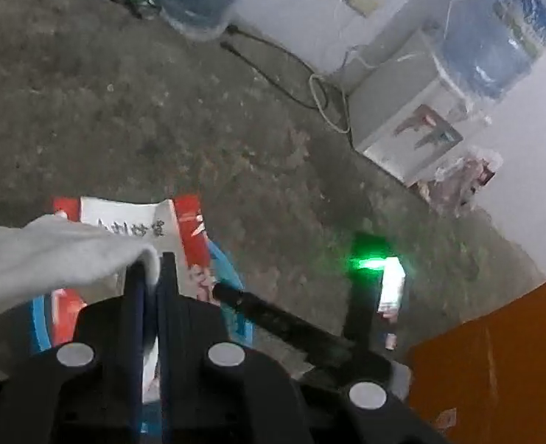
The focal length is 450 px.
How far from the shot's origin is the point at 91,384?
7.8 cm

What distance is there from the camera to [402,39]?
4.380 feet

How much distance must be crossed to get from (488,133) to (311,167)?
84.6cm

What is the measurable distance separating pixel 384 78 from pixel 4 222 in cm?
116.1

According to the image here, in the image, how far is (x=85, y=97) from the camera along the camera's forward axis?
0.763 metres

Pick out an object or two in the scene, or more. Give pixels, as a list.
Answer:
- water dispenser [438, 108]

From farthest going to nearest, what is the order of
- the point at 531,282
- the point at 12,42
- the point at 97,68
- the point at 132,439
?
the point at 531,282, the point at 97,68, the point at 12,42, the point at 132,439

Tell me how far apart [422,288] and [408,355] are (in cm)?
21.7

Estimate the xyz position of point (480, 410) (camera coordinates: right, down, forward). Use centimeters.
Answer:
(46.7, 40.5, 84.8)

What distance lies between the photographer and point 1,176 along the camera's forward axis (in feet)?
1.925

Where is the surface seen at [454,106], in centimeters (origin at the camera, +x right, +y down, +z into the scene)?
(53.5, -30.2, 120.9)

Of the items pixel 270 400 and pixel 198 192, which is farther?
pixel 198 192

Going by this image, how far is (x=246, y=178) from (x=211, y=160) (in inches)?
3.42

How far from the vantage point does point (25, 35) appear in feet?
2.413

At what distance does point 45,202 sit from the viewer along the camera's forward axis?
62.0 cm

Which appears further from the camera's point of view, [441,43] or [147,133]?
[441,43]

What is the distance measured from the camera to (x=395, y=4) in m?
1.241

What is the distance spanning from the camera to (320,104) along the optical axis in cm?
131.2
